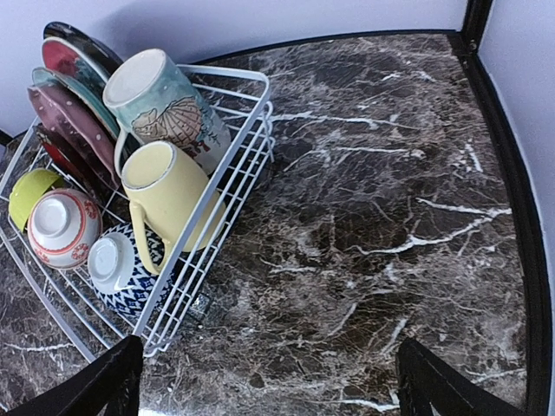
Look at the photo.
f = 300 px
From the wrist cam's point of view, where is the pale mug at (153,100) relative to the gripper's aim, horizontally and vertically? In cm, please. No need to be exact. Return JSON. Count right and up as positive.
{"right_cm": -10, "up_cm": 7}
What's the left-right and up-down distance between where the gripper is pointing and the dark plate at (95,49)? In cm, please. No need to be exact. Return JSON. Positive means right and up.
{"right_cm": -19, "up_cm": 13}
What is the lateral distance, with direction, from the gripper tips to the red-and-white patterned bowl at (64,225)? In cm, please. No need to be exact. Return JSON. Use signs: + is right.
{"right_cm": -24}
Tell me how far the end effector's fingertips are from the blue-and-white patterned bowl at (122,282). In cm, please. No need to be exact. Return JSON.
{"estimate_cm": 24}
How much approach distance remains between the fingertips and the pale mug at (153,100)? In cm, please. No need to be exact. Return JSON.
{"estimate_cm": 19}
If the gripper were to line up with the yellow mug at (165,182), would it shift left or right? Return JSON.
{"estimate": "left"}
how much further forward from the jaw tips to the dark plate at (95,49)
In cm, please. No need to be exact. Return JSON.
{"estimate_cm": 23}
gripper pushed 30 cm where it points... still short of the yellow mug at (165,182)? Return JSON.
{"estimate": false}
